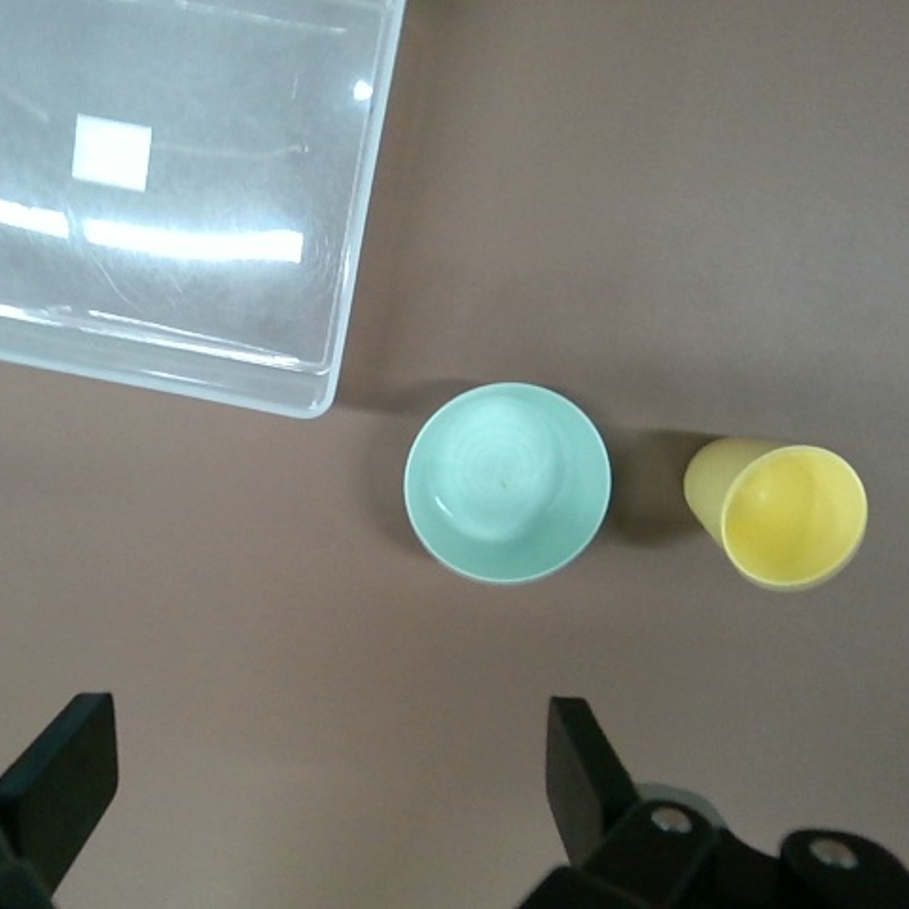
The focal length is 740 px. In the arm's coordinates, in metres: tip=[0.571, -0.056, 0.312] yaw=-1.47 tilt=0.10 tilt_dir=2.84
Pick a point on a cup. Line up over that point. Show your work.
Cup: pixel (781, 506)
Spot straight below the gripper: (379, 472)
Gap right in the picture ~ 0.245 m
Gap up in the picture ~ -0.020 m
Picture right, in the arm's axes = (cos(yaw), sin(yaw)) = (cos(-1.47), sin(-1.47)) = (0.101, -0.995)
Picture up, in the arm's axes = (-sin(yaw), cos(yaw)) = (0.995, 0.101)
Move = gap right * picture right + gap up * picture up = 0.245 * (0.101, -0.995) + (-0.020) * (0.995, 0.101) = (0.005, -0.246) m
New position = tip + move = (0.571, -0.056) + (0.005, -0.246) = (0.576, -0.302) m
Distance to move = sqrt(0.005**2 + (-0.246)**2) = 0.246 m
Already lined up (within 0.02 m)? 0.246 >= 0.02, so no
